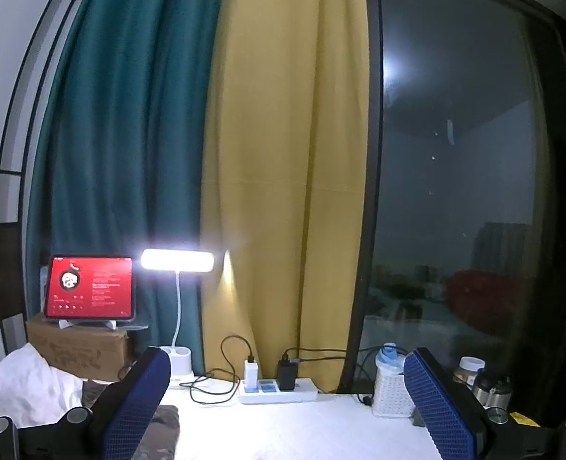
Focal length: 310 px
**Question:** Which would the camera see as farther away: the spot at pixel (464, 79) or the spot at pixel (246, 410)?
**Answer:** That's the spot at pixel (464, 79).

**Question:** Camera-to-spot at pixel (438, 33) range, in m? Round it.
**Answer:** Close to 0.66 m.

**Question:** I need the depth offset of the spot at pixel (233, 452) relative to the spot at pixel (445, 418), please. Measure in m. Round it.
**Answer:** 0.38 m behind.

